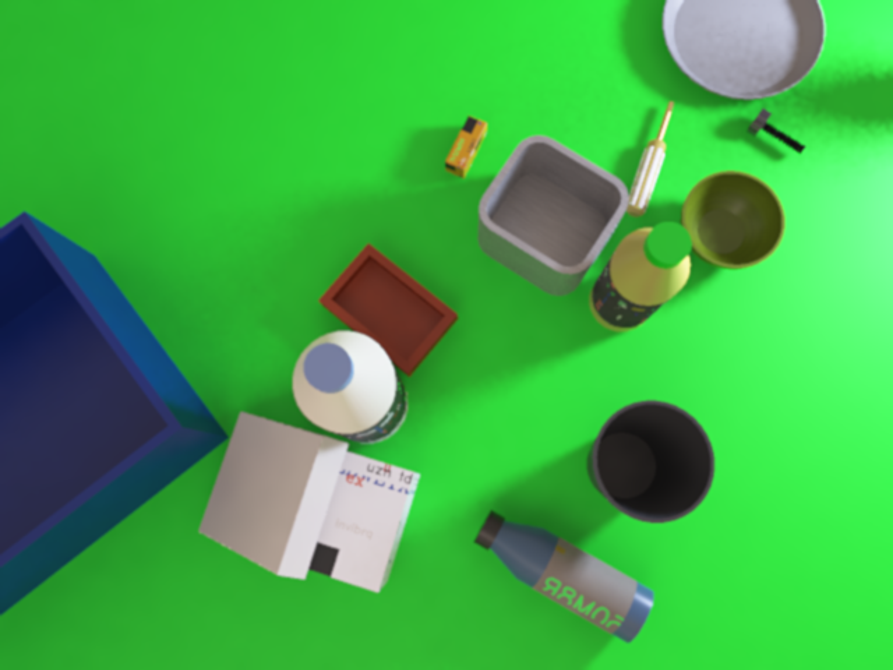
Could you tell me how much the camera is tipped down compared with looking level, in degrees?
79

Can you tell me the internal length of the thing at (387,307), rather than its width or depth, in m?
0.086

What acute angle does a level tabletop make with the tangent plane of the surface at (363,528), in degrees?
0

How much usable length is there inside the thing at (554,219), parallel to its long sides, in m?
0.092

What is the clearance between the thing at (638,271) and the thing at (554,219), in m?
0.011

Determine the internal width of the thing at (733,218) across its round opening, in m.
0.082

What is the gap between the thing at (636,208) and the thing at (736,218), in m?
0.032

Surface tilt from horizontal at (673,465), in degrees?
83

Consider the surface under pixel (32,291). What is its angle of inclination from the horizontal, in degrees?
90

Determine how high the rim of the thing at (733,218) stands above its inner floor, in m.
0.034

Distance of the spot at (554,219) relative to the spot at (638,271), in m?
0.163

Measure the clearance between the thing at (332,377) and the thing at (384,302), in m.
0.005

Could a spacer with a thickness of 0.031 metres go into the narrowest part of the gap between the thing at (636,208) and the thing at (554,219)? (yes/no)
No

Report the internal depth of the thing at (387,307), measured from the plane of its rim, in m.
0.013

